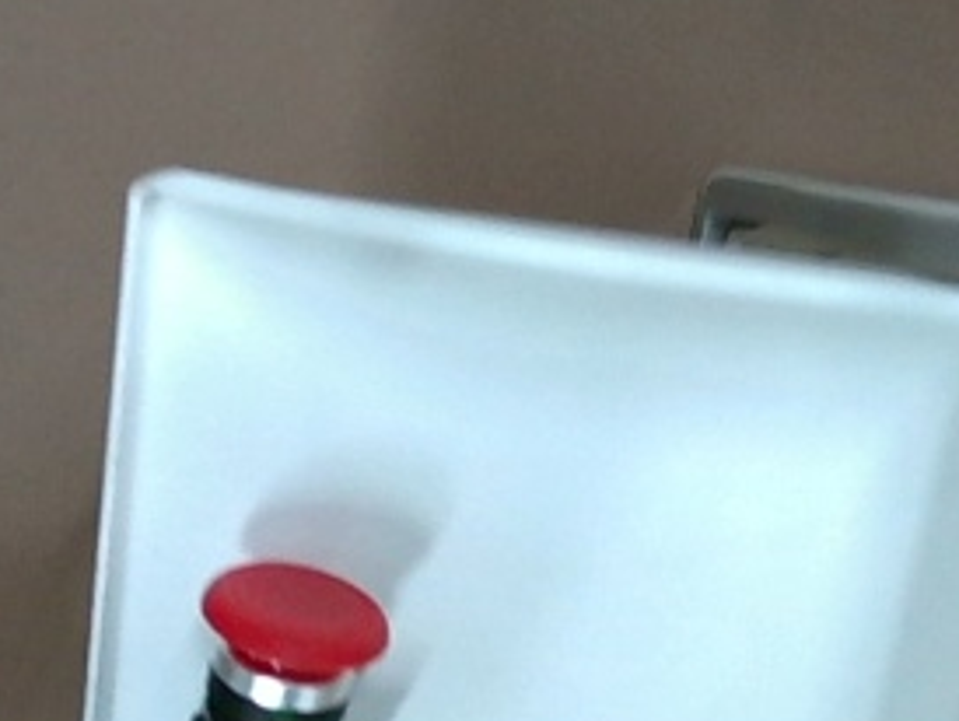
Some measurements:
Question: how wide is the red-capped button at (295, 624), more than 2.3 inches? Reply YES or NO.
Answer: NO.

Question: Range to the red-capped button at (295, 624)?
Answer: I'd say 10.4 inches.

